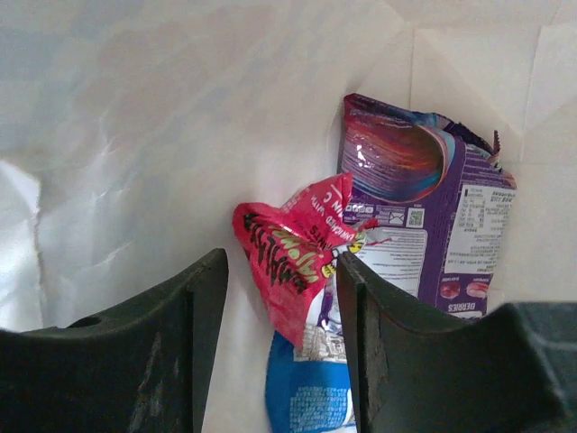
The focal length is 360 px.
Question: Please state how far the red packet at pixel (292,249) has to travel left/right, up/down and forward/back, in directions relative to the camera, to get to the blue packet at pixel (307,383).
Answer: 0.8 cm right, 7.6 cm down, 3.5 cm forward

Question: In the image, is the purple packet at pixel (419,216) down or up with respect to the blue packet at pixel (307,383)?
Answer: up

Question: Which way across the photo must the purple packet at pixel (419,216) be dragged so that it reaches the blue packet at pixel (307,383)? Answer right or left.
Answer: left

